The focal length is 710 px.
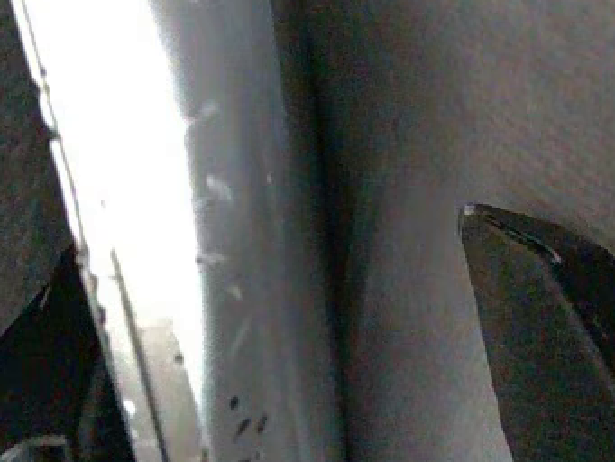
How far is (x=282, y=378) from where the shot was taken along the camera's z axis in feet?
0.233

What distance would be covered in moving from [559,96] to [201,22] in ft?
0.136

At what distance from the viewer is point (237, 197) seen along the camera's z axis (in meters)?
0.064

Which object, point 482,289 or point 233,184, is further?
point 482,289

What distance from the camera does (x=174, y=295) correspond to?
0.062 metres

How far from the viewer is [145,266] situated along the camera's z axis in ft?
0.198

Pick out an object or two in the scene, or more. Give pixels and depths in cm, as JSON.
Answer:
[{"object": "laptop", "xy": [165, 177], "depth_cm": 6.0}]

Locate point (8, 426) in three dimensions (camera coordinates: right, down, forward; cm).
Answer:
(-2.6, 1.7, 6.1)

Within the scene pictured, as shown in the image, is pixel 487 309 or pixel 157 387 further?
pixel 487 309

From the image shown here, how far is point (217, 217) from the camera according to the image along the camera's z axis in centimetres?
6.3

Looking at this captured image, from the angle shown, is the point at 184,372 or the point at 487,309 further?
the point at 487,309

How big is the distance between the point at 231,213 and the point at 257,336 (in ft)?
0.039

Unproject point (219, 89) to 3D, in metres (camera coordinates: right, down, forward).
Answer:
(-0.008, -0.013, 0.062)

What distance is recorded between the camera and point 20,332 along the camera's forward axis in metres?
0.067

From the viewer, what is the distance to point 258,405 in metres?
0.069

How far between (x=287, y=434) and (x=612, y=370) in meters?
0.031

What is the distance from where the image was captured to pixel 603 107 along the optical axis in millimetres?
73
